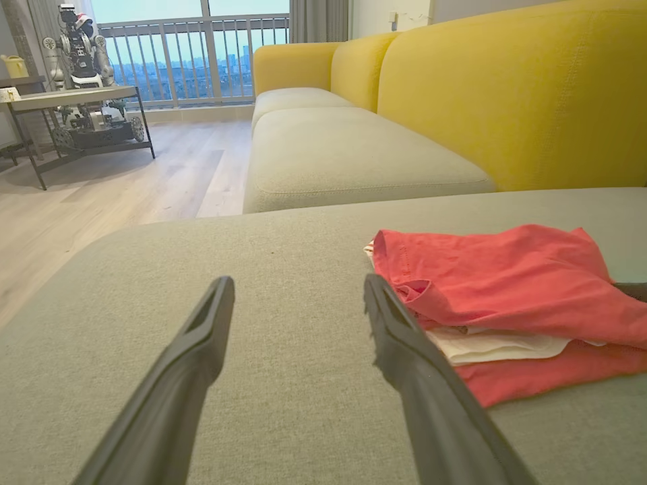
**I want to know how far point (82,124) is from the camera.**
That's 228.0 cm.

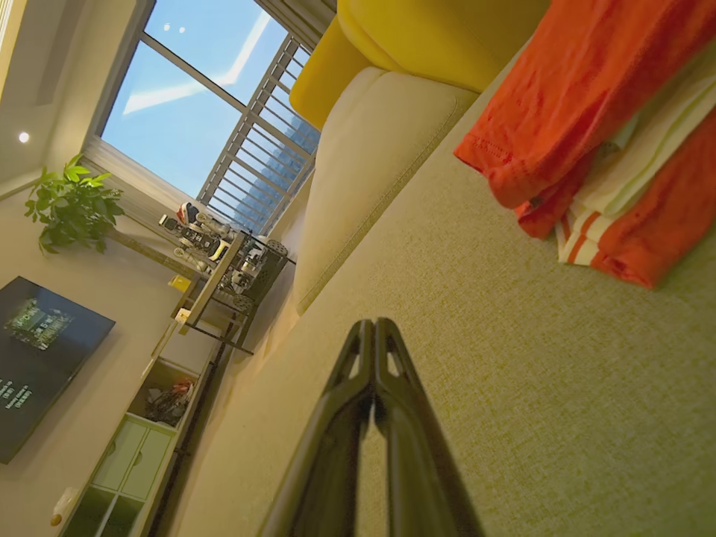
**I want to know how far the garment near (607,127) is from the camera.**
That's 15.0 cm.

